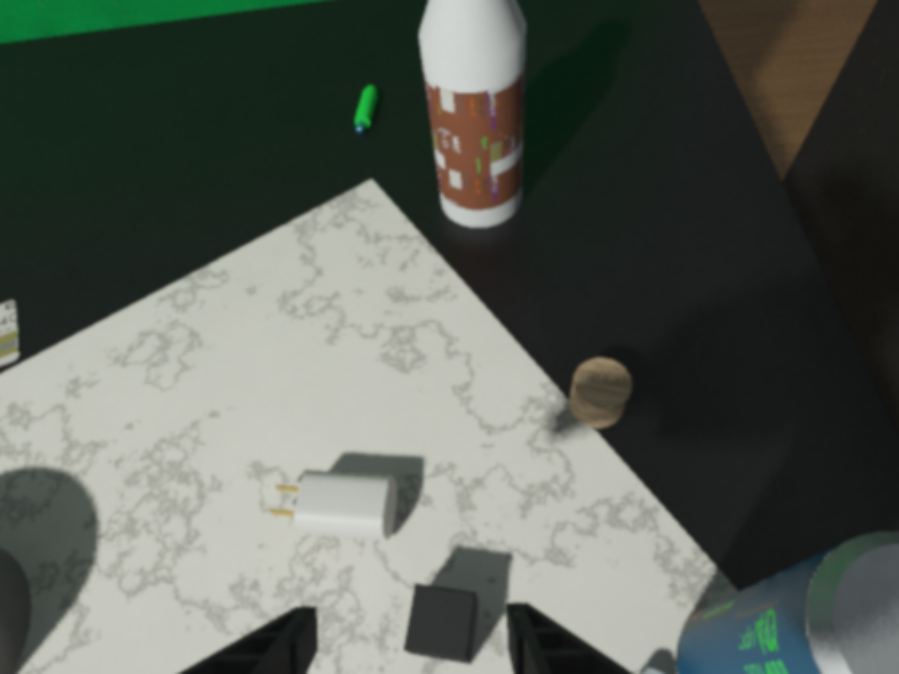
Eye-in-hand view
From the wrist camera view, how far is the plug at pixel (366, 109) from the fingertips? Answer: approximately 409 millimeters
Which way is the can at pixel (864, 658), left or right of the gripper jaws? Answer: right
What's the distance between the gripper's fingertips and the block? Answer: approximately 99 millimeters
